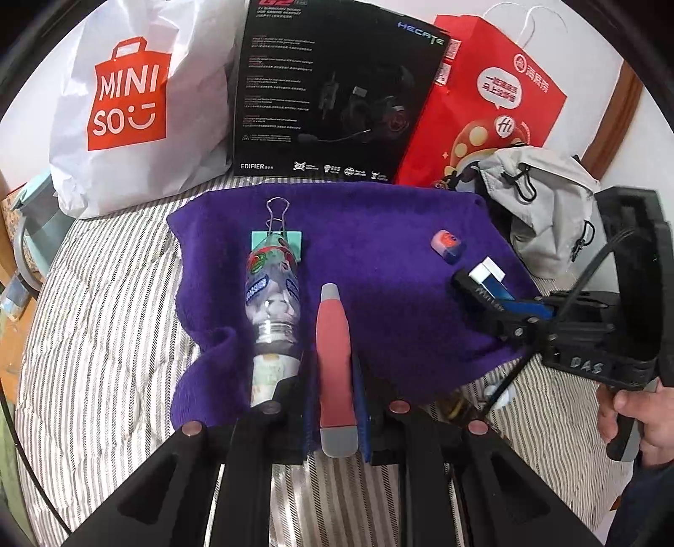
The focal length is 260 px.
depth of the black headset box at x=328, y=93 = 0.211 meters.
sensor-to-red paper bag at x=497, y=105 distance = 0.204 meters.
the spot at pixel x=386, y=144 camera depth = 0.273 meters.
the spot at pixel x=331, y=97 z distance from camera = 0.216 meters.
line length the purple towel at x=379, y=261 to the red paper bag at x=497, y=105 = 0.254 meters.
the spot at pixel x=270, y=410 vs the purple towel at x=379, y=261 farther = The purple towel at x=379, y=261.
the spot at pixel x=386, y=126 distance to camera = 0.252 meters.
